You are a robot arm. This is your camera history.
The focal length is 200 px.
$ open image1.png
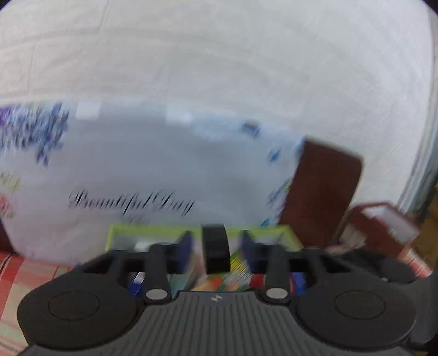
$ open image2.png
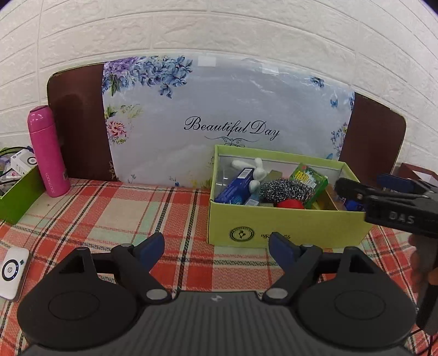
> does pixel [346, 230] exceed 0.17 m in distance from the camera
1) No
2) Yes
2
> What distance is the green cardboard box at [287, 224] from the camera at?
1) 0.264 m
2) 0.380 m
1
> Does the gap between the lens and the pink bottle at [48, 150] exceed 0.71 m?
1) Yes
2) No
2
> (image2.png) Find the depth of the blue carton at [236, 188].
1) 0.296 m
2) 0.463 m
1
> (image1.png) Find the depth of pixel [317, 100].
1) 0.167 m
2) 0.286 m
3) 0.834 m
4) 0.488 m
2
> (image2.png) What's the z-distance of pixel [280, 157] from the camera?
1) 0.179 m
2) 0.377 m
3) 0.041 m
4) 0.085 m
2
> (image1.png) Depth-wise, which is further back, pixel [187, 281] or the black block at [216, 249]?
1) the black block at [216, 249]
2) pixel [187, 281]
2
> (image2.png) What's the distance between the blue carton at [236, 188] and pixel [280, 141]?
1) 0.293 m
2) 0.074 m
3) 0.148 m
3
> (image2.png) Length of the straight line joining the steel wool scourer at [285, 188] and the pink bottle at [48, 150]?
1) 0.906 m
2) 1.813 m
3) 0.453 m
3
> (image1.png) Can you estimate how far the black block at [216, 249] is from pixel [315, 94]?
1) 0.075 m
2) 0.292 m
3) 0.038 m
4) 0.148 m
2
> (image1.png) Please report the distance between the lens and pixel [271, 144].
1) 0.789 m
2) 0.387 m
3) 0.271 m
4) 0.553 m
3
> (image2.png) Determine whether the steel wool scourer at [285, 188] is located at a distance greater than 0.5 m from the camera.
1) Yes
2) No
2
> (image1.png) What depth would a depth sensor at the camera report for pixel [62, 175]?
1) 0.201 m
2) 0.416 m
1
